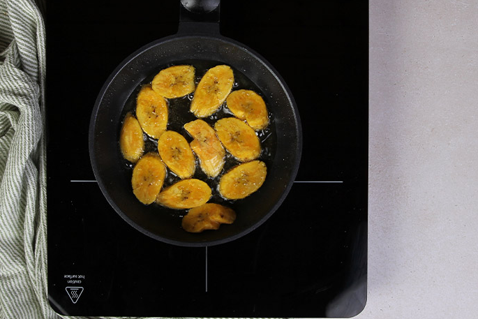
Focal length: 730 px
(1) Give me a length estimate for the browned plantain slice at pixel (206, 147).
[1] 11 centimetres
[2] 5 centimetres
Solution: [2] 5 centimetres
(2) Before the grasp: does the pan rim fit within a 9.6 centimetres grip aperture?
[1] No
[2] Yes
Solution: [1] No
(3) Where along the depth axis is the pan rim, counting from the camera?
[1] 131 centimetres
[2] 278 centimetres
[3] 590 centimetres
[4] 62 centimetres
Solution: [4] 62 centimetres
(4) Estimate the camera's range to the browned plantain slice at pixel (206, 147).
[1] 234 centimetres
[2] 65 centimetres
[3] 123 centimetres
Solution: [2] 65 centimetres
